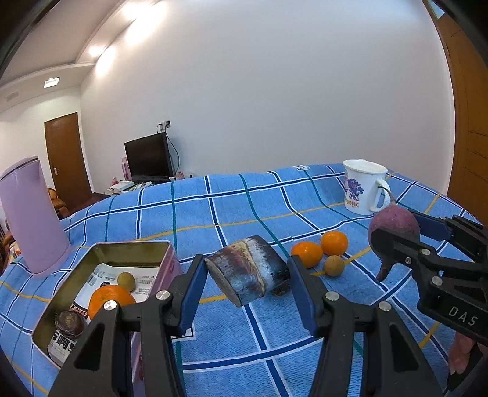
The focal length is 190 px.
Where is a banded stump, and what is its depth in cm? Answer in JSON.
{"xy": [249, 270], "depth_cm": 9.5}
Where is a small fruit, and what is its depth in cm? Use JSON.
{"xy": [334, 266], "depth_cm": 19.8}
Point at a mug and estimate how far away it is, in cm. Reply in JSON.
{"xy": [363, 186], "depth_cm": 30.4}
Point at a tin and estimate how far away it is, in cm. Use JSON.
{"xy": [171, 253], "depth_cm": 20.6}
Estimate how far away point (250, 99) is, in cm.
123.7
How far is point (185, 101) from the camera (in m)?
1.452
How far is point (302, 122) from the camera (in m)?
1.164
